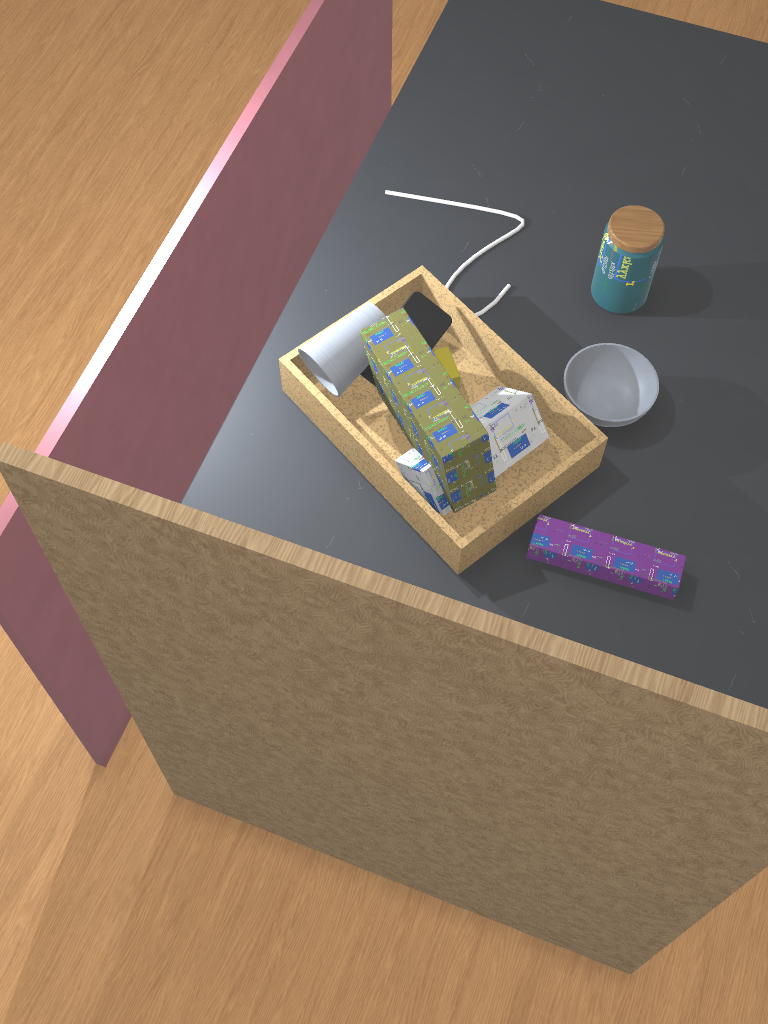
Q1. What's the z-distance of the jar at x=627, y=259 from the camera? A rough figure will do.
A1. Depth: 170 centimeters.

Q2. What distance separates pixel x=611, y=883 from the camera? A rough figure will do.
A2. About 159 centimeters.

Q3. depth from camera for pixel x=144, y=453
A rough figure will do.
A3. Approximately 186 centimeters.

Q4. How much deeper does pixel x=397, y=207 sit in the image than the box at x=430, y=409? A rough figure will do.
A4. It's 43 centimeters deeper.

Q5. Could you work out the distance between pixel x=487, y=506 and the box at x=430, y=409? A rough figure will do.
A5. Roughly 22 centimeters.

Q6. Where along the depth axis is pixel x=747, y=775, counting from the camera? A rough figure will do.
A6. The depth is 111 centimeters.

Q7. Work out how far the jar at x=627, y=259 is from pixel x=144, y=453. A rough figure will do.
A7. That's roughly 77 centimeters.

